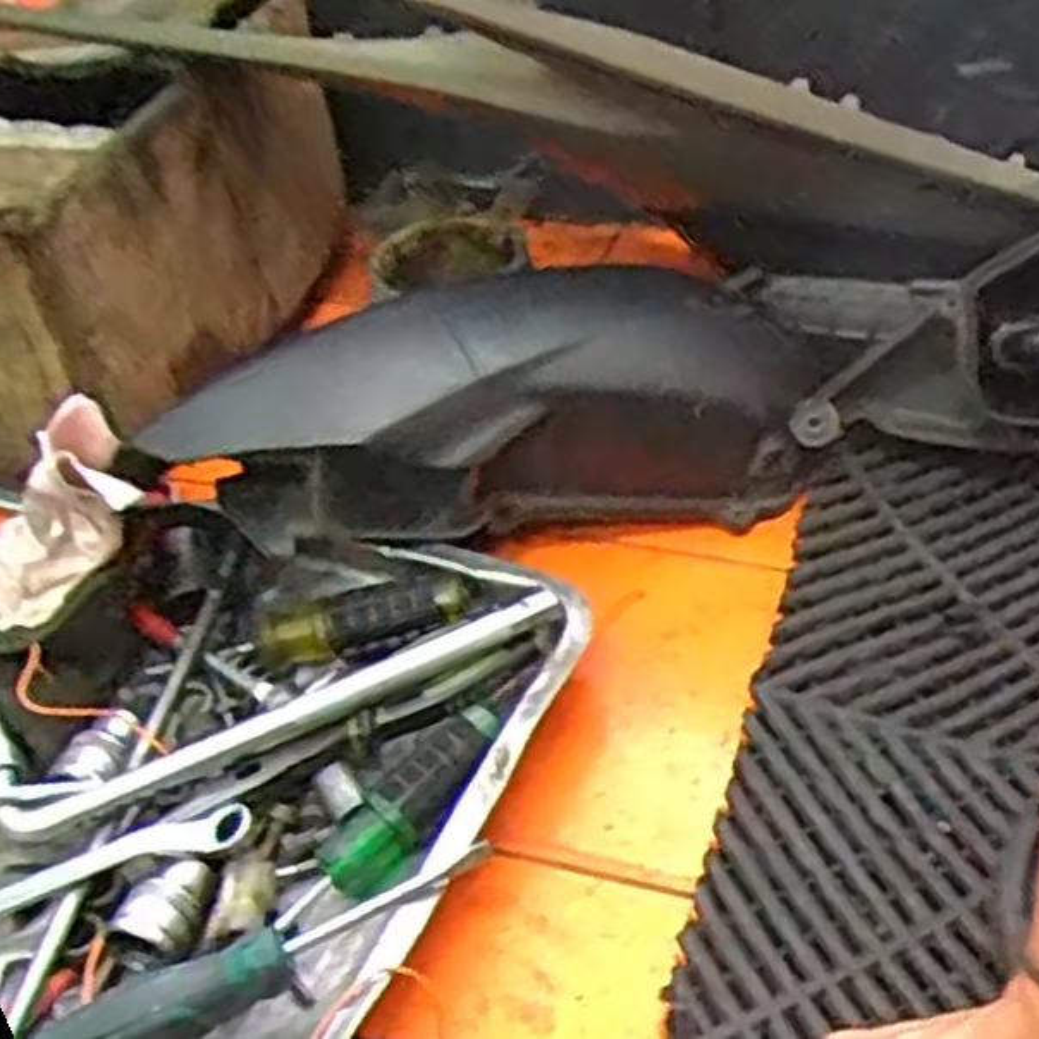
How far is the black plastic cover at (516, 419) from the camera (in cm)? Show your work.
Edges: (159, 419), (815, 388)
Real size ≈ 35.5 cm
Size in pixels = √((815 − 159)² + (419 − 388)²) = 657 px
Focal length ≈ 1280 px
Distance = focal length × real size / size in pixels = 1280 × 35.5 / 657 = 69.2 cm
